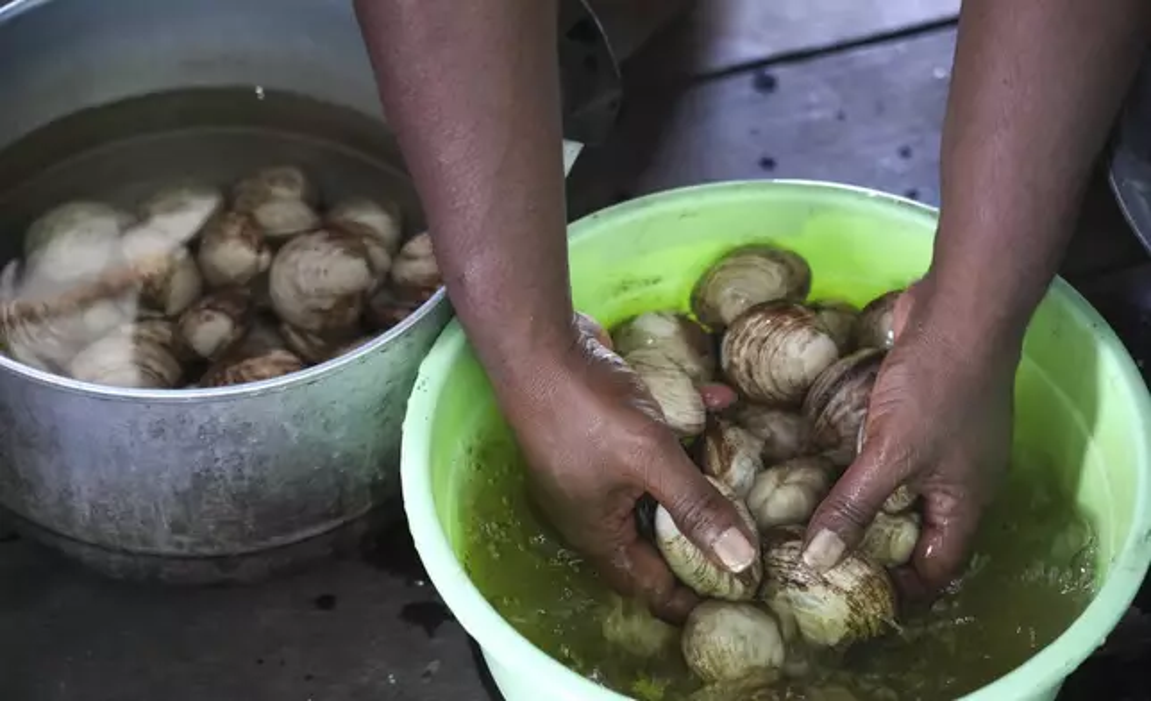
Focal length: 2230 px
Longest visible extent of the clam @ column 826, row 592 (metres)? About 0.070 m, I think.
